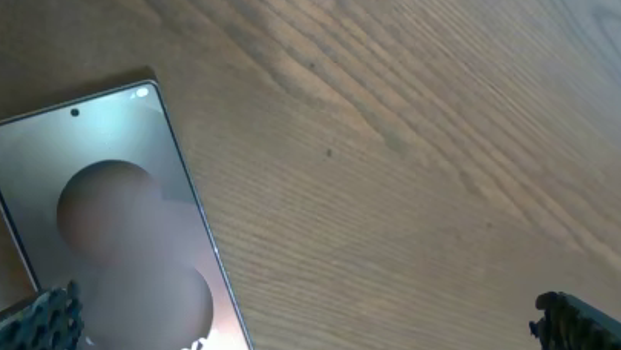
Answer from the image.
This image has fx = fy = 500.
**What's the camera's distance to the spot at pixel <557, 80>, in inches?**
Somewhere near 18.1 in.

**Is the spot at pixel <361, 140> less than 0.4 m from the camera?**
Yes

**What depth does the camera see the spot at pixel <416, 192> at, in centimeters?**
I'd say 34.9 cm.

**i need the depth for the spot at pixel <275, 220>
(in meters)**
Somewhere near 0.284 m.

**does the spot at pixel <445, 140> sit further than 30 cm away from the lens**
Yes

